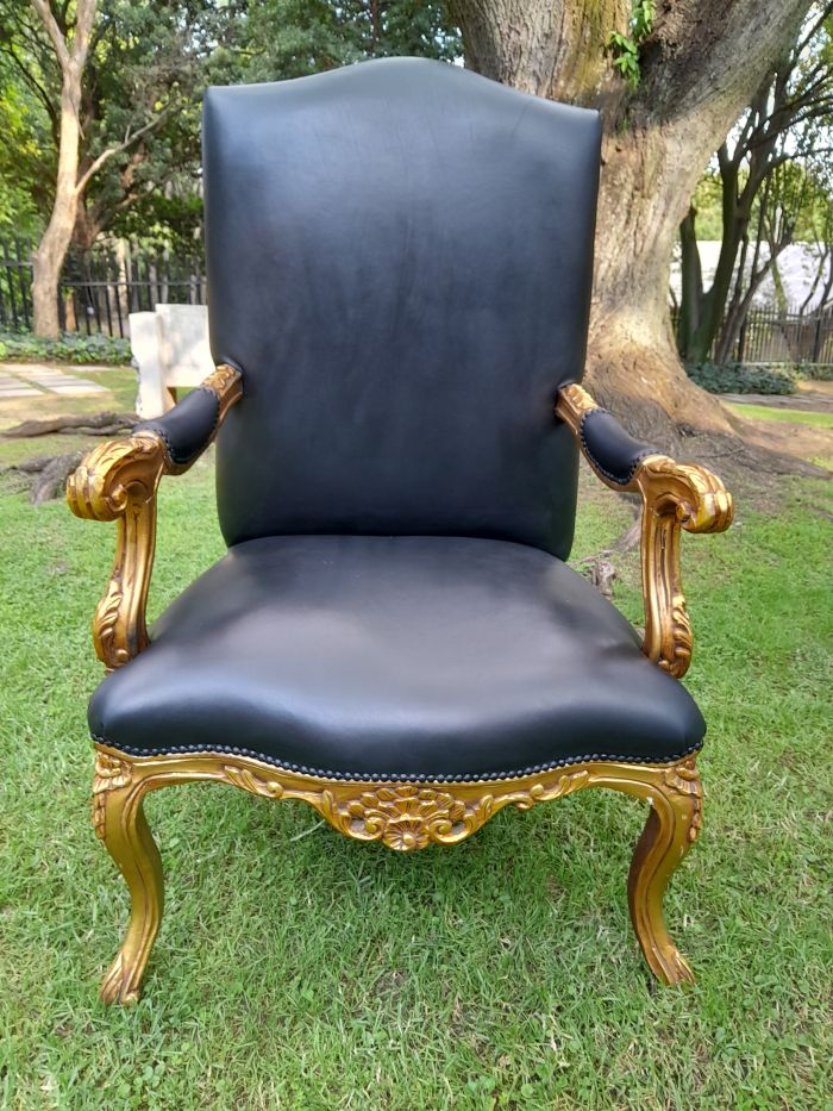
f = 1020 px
3D distance between the carved leg foot at pixel (131, 867) and the leather seat cushion at pixel (394, 665) ... 38.4 centimeters
the leather seat cushion at pixel (394, 665) len ... 57.8 centimeters
depth at the carved leg foot at pixel (131, 867) ... 112.8 centimeters
depth order the leather seat cushion at pixel (394, 665) vs the high back armchair at pixel (396, 495) - farther ... the high back armchair
